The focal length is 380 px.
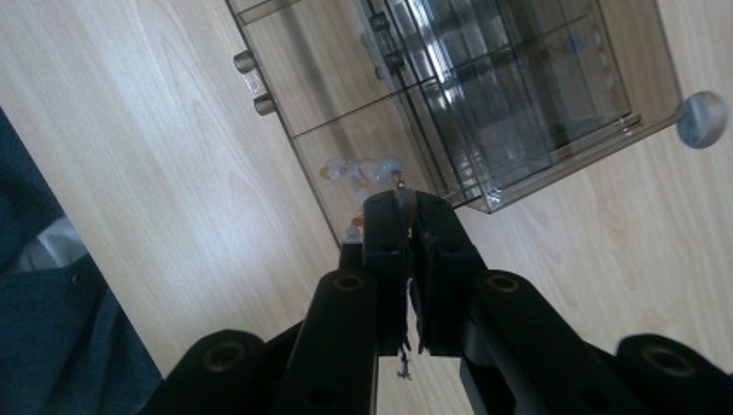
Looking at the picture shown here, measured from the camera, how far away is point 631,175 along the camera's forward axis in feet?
1.078

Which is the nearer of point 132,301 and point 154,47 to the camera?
point 154,47

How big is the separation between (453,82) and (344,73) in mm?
106

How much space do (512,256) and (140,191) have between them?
308 millimetres

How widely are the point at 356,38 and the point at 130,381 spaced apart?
1.269 feet

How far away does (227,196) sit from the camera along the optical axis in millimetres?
293

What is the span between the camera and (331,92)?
0.289 meters

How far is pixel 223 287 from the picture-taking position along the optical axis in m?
0.304

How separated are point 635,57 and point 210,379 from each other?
267 mm

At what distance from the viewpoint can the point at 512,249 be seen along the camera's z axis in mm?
327

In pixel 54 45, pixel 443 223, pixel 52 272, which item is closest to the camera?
pixel 443 223

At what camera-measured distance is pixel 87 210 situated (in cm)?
28.3

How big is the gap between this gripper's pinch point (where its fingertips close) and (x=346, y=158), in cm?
19.2

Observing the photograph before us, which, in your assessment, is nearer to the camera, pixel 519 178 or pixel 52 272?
pixel 519 178

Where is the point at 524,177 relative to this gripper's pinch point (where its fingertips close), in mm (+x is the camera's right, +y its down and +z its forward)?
(79, -23, 96)

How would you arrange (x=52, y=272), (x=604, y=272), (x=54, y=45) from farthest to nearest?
(x=604, y=272) → (x=52, y=272) → (x=54, y=45)

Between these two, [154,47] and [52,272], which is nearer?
[154,47]

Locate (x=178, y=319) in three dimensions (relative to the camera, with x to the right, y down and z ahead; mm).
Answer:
(-151, 91, 303)

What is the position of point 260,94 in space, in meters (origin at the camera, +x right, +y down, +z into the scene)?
(-0.058, -0.062, 0.207)

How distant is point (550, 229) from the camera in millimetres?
328

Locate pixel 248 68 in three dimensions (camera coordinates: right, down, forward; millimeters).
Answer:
(-64, -75, 203)

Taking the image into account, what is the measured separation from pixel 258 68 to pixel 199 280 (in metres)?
0.183

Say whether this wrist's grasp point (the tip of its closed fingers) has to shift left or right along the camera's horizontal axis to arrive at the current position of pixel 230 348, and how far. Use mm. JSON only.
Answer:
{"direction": "left", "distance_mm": 31}

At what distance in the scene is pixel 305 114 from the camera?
289mm

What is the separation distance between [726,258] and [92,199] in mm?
556

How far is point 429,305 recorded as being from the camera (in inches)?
3.20

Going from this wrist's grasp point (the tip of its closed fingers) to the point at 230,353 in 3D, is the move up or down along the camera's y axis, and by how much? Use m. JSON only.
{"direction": "down", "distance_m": 0.017}
